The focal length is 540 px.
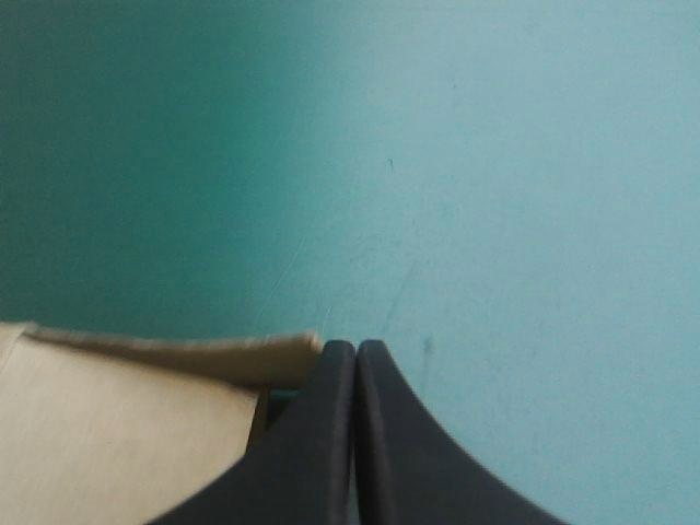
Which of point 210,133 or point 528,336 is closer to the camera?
point 528,336

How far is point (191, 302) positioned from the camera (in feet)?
1.279

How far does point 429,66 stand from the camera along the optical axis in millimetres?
468

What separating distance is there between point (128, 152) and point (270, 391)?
0.831 feet

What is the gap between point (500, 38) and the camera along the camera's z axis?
0.475 metres

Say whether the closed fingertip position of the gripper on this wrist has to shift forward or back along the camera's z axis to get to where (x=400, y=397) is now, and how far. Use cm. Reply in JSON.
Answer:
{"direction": "back", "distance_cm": 3.0}

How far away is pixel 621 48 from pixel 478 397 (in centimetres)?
32.1

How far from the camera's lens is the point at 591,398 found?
341mm

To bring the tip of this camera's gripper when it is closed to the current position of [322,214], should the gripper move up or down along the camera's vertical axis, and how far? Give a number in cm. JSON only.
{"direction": "up", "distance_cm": 4.9}

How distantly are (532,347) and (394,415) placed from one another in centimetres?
29.7

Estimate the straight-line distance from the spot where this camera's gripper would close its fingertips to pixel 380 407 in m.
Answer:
0.034

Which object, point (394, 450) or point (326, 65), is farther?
point (326, 65)

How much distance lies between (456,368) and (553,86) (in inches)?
9.82

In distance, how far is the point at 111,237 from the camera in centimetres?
41.9

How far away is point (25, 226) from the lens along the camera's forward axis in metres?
0.430

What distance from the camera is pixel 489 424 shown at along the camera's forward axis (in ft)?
1.110

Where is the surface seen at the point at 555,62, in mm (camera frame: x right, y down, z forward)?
(174, -147, 459)

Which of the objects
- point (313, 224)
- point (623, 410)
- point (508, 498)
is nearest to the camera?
point (508, 498)

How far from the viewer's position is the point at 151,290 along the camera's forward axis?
39.7cm

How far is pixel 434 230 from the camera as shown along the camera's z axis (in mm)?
399

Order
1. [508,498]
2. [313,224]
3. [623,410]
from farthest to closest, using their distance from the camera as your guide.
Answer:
1. [313,224]
2. [623,410]
3. [508,498]

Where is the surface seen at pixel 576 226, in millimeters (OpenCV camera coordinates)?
(165, -7, 392)

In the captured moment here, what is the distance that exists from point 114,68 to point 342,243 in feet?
0.918

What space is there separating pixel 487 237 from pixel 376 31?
223mm

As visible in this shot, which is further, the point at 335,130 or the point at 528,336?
the point at 335,130

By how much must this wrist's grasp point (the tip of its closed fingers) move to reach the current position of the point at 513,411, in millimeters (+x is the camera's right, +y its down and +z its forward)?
(102, 77, 218)

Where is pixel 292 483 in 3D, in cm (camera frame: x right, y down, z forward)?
(-0.7, 3.1, 6.8)
